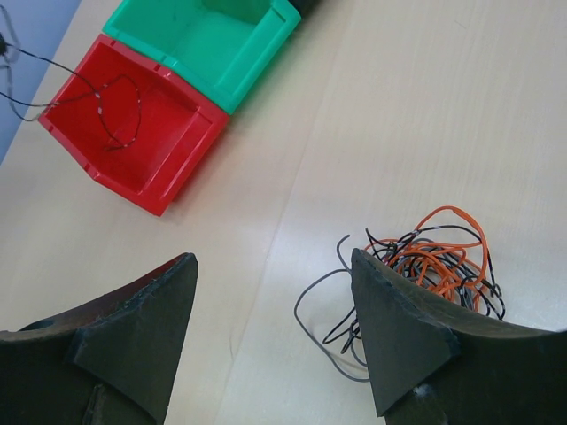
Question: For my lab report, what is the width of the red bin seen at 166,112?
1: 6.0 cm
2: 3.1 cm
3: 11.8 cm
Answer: 3: 11.8 cm

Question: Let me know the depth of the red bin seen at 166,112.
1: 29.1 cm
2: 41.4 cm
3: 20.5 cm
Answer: 2: 41.4 cm

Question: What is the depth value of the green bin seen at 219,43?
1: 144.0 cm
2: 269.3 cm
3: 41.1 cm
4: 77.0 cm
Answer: 3: 41.1 cm

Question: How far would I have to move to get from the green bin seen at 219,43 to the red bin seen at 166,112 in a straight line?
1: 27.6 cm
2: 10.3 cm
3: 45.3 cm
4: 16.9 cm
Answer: 2: 10.3 cm

